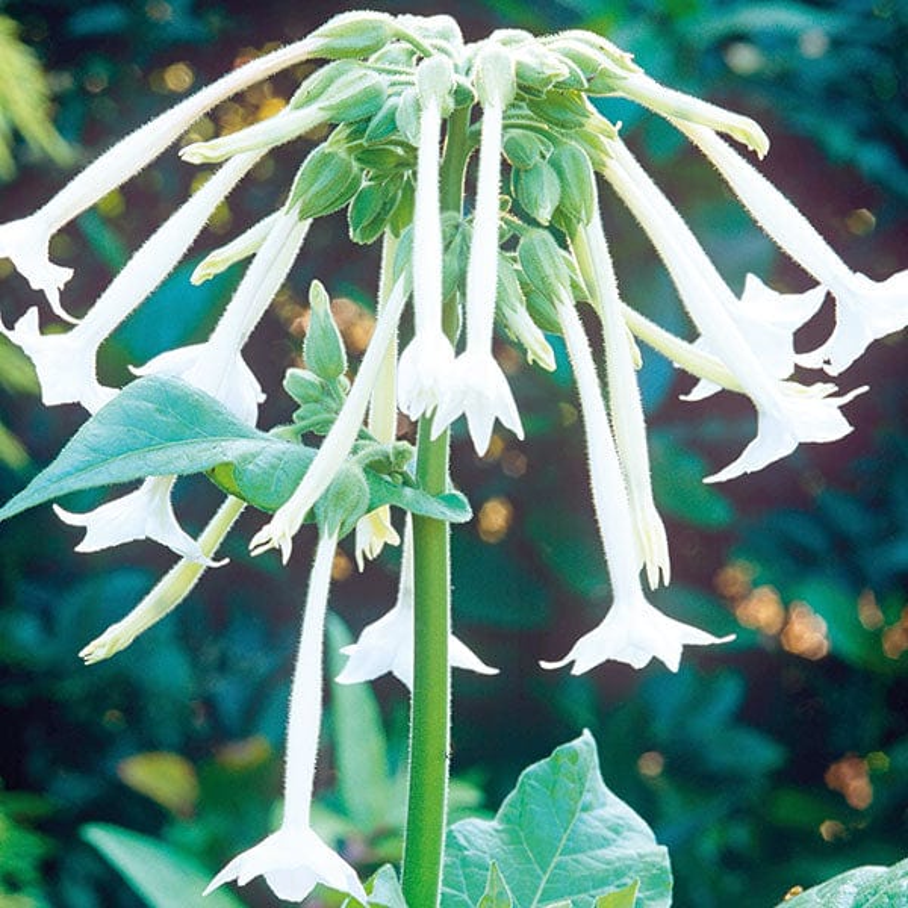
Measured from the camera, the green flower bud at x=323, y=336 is 0.48 m away.
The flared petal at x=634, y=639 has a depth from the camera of 0.48 m.
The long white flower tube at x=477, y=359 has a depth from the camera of 0.43 m.
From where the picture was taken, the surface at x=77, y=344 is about 0.49 m away.
